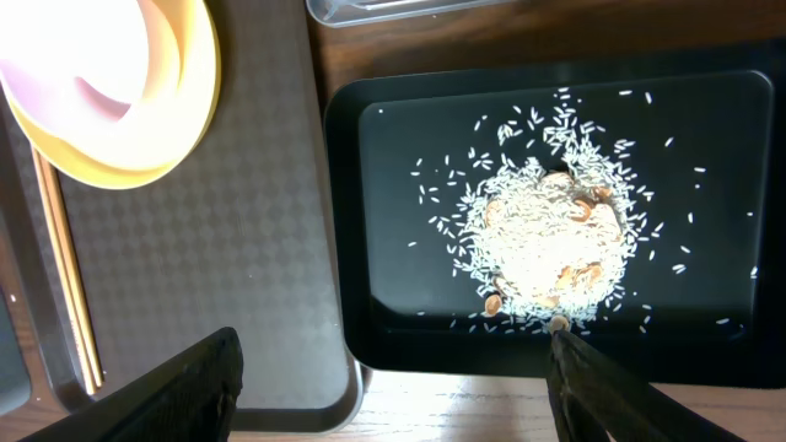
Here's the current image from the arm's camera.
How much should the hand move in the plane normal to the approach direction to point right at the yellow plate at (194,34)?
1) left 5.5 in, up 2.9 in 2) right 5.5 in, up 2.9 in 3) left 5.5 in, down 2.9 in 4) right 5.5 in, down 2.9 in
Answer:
1
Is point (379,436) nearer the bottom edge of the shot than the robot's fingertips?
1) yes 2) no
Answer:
1
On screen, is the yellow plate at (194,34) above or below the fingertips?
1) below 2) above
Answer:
2
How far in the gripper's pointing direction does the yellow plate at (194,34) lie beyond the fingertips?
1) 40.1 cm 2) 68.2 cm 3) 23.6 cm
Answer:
3
